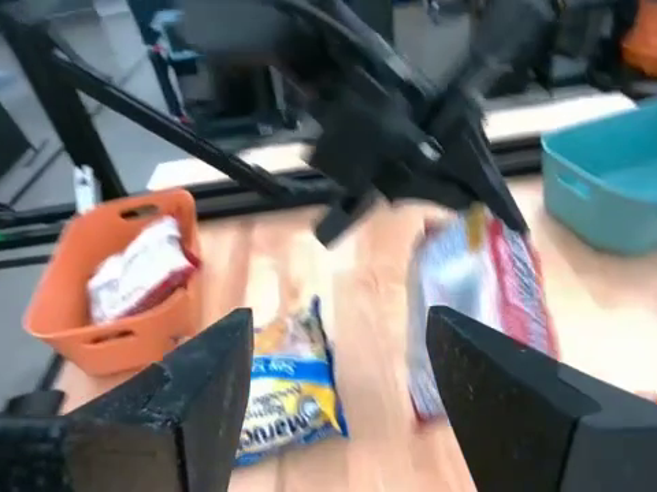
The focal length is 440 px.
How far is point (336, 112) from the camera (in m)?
0.216
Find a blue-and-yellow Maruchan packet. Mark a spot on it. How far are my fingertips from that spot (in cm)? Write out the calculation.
Where the fingertips would meet: at (339, 323), depth ≈ 10.9 cm
Blue-and-yellow Maruchan packet: at (296, 409), depth ≈ 32.5 cm
Forward = object depth - fingertip depth = 32.5 - 10.9 = 21.6 cm
Right of the fingertips ≈ -1.0 cm
Down from the fingertips ≈ 10.0 cm
Total distance = √(forward² + right² + down²) = √(21.6² + (-1.0)² + 10.0²) = 23.8 cm
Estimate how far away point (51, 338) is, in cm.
36.7
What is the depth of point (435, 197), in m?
0.263
